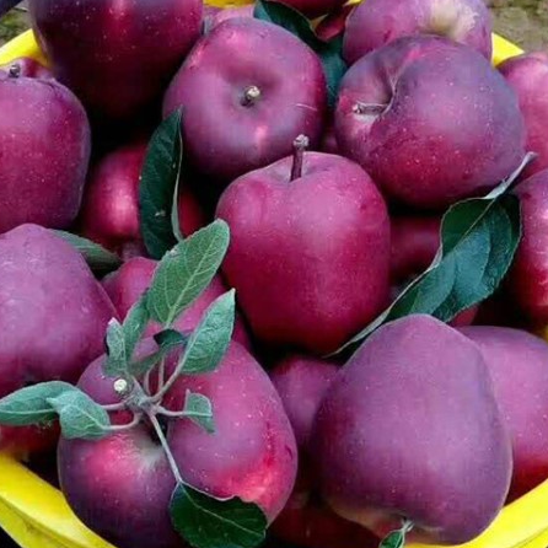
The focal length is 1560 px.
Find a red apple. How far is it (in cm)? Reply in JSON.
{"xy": [202, 457], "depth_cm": 62.2}
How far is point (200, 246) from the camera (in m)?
0.629
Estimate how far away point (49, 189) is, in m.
0.774
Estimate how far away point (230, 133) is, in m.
0.768
